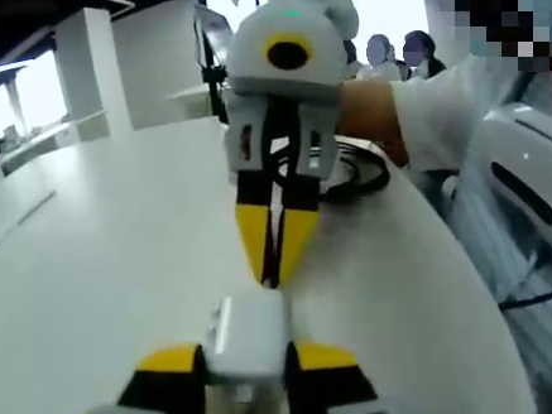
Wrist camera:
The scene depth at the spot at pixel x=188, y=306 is sixteen centimetres.
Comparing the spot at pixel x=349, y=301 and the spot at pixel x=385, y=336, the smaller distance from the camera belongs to the spot at pixel x=385, y=336.
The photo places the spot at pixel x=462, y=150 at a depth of twenty-eight centimetres.
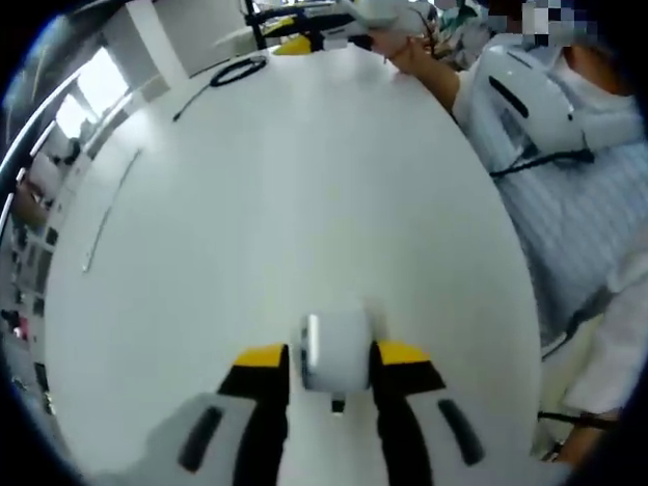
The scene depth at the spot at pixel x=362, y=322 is ten centimetres.
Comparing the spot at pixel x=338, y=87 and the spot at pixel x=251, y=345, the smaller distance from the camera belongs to the spot at pixel x=251, y=345.
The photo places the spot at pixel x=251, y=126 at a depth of twenty-five centimetres.
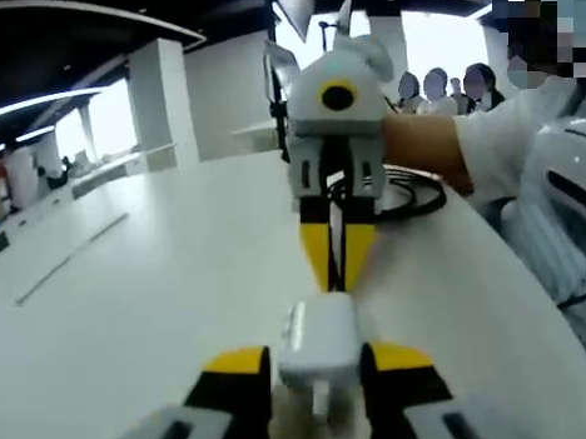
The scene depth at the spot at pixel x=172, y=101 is three hundred eighty-six centimetres.
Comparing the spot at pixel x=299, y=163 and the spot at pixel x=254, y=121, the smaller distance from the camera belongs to the spot at pixel x=299, y=163.
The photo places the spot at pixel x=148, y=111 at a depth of three hundred seventy-nine centimetres.
